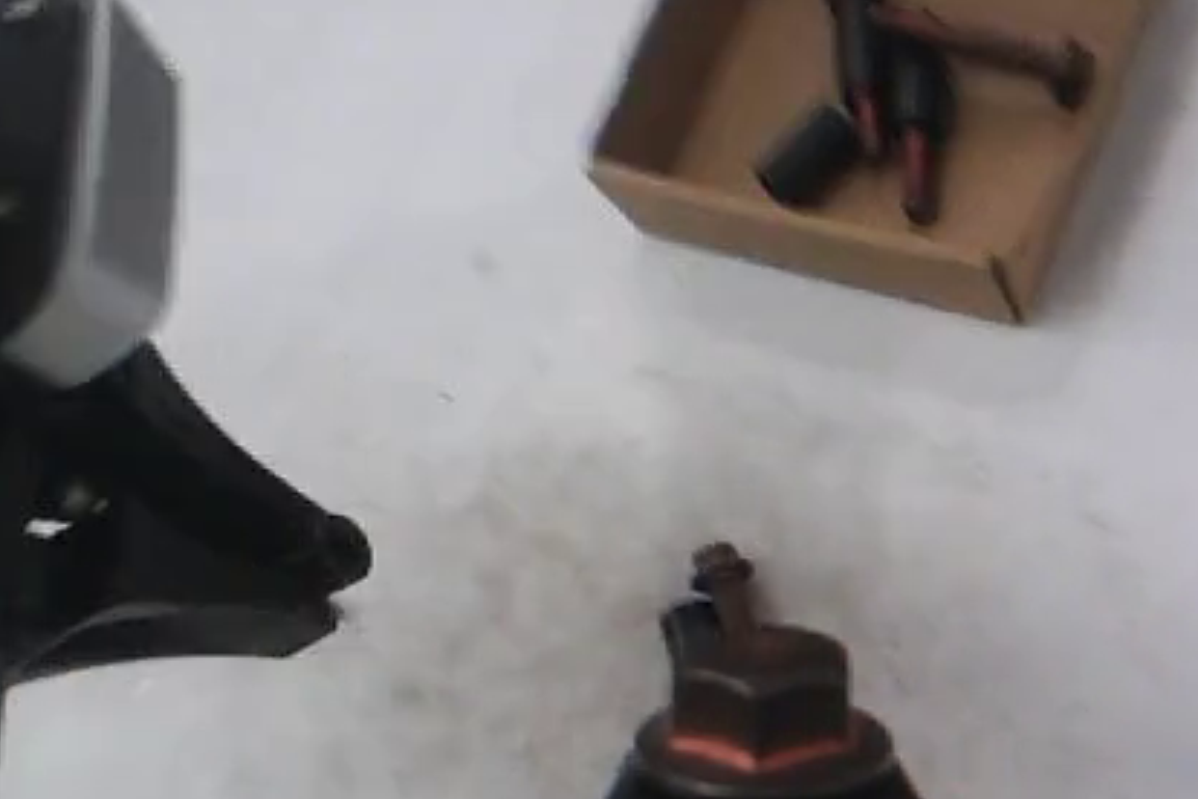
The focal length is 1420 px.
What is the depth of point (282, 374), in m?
0.545
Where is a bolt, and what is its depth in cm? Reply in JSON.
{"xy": [1066, 65], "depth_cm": 45.5}
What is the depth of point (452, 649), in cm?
47.2
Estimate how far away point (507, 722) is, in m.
0.454
